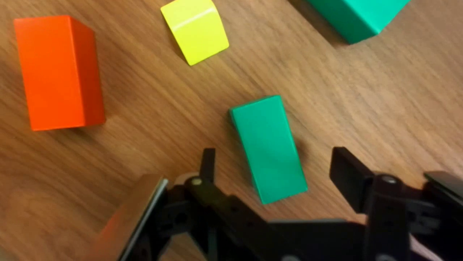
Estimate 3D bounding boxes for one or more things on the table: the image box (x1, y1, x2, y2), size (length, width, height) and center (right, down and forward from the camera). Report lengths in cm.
orange block: [14, 16, 105, 130], [6.1, 3.1, 3.5], [-10.3, -3.3, 16.8] cm

